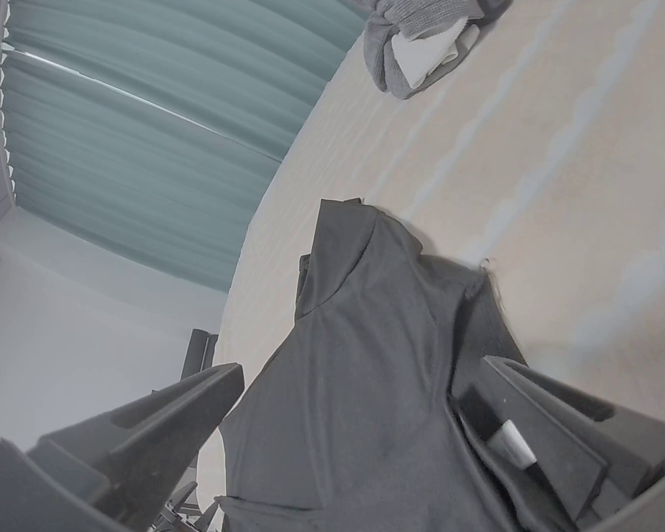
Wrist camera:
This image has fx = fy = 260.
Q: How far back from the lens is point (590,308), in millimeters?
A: 80
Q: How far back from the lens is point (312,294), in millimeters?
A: 313
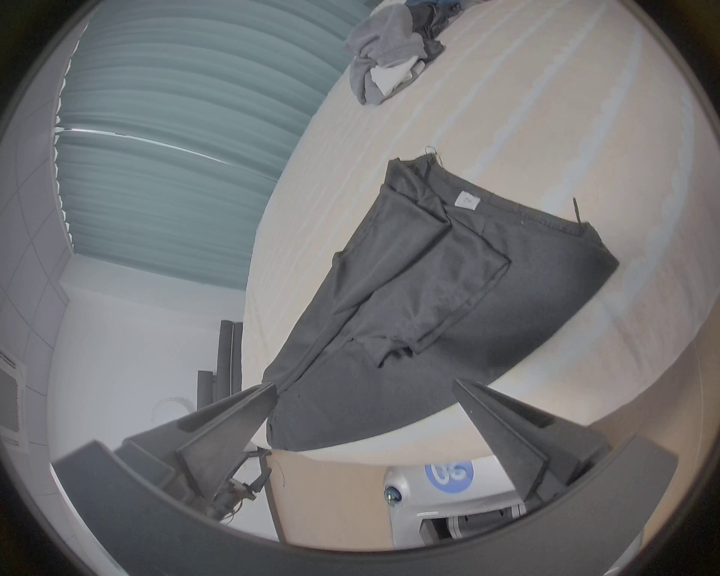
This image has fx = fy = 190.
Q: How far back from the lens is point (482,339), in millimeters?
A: 130
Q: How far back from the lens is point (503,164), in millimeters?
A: 129
